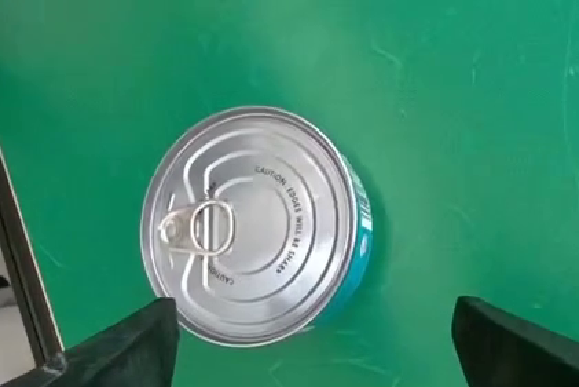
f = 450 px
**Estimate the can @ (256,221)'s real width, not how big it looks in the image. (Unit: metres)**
roughly 0.089 m

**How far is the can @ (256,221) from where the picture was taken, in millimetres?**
roughly 165 mm

